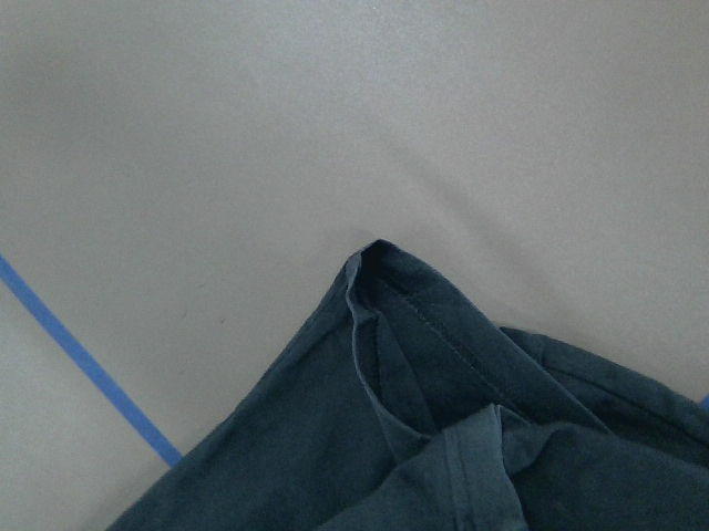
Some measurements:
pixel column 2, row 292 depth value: 0.286 metres.
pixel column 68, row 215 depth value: 0.278 metres.
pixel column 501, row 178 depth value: 0.239 metres.
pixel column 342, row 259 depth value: 0.251 metres.
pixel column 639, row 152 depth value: 0.228 metres.
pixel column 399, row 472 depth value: 0.212 metres.
